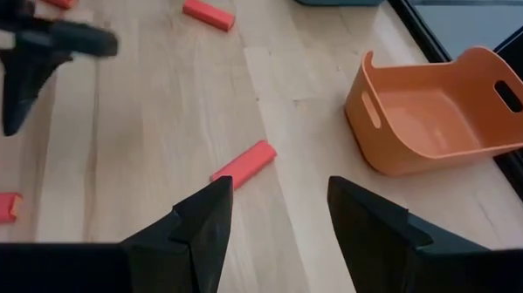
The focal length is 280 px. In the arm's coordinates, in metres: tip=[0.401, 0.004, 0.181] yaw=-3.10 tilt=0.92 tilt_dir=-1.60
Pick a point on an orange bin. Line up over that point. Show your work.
Orange bin: pixel (443, 110)
Spot straight below the gripper: (250, 260)
Error right in the picture ≈ 0.275 m
Error up in the picture ≈ 0.204 m
Picture right, in the arm's axes = (cos(yaw), sin(yaw)) = (cos(-3.10), sin(-3.10)) = (-0.999, -0.042)
Picture up, in the arm's axes = (-sin(yaw), cos(yaw)) = (0.042, -0.999)
Move = error right · picture right + error up · picture up = 0.275 · (-0.999, -0.042) + 0.204 · (0.042, -0.999) = (-0.266, -0.215) m
Target = tip + move = (0.401, 0.004) + (-0.266, -0.215) = (0.135, -0.211) m
Length of the move = √((-0.266)² + (-0.215)²) = 0.342 m
Lined up before moving (within 0.02 m)? 0.342 ≥ 0.02, so no
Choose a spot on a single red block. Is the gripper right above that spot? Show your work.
Single red block: pixel (243, 164)
Spot straight below the gripper: (250, 260)
Error right in the picture ≈ -0.010 m
Error up in the picture ≈ 0.093 m
Picture right, in the arm's axes = (cos(yaw), sin(yaw)) = (cos(-3.10), sin(-3.10)) = (-0.999, -0.042)
Picture up, in the arm's axes = (-sin(yaw), cos(yaw)) = (0.042, -0.999)
Move = error right · picture right + error up · picture up = -0.010 · (-0.999, -0.042) + 0.093 · (0.042, -0.999) = (0.014, -0.092) m
Target = tip + move = (0.401, 0.004) + (0.014, -0.092) = (0.415, -0.088) m
Length of the move = √(0.014² + (-0.092)²) = 0.093 m
Lined up (within 0.02 m)? 0.093 ≥ 0.02, so no
